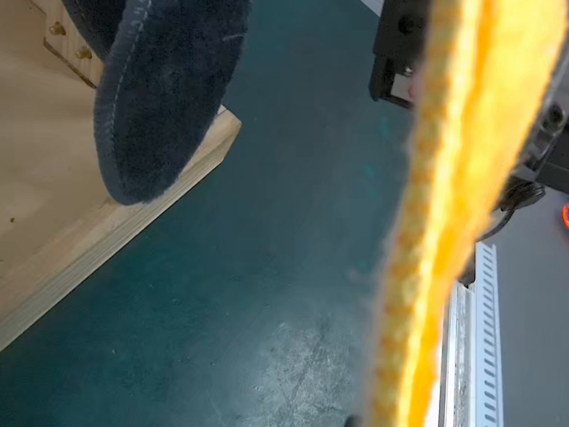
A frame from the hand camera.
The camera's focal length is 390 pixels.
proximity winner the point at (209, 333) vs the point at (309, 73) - The point at (209, 333).
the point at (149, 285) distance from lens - 29.8 cm.
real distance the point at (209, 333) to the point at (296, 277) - 8.2 cm.
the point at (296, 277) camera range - 34.4 cm.
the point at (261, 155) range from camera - 38.6 cm.
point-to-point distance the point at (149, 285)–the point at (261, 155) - 14.8 cm.
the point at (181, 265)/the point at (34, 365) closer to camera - The point at (34, 365).
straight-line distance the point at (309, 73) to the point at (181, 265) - 26.4 cm.
